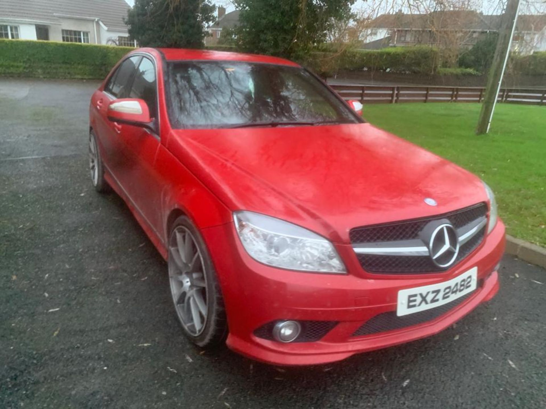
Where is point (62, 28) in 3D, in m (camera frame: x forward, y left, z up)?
(34.19, 15.26, 12.78)

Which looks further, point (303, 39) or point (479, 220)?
point (303, 39)

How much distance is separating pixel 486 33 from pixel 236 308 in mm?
31690

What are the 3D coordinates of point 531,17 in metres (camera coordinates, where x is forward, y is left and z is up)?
(11.18, -6.14, 4.46)

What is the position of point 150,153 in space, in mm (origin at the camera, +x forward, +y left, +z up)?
(3281, 852, 354)

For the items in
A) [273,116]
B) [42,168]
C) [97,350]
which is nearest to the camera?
[97,350]

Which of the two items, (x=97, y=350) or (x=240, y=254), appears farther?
(x=97, y=350)

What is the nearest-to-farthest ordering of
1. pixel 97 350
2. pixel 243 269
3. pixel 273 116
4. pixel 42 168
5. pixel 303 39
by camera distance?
pixel 243 269 → pixel 97 350 → pixel 273 116 → pixel 42 168 → pixel 303 39

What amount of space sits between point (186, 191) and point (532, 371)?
2177mm

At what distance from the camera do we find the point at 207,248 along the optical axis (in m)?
2.39

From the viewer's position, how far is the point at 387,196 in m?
2.41

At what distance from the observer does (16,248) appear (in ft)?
12.7

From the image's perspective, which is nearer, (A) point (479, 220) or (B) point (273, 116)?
(A) point (479, 220)

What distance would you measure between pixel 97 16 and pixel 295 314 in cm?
3885

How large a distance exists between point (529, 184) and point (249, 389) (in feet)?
16.7

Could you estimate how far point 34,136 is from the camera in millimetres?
8273

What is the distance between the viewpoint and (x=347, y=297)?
2131 mm

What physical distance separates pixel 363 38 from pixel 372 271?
36.6ft

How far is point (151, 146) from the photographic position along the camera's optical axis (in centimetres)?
329

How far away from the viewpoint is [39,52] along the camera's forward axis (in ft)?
72.5

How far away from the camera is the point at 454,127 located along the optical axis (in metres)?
11.4

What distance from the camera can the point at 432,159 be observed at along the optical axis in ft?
10.3

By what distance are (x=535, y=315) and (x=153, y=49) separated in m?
3.66
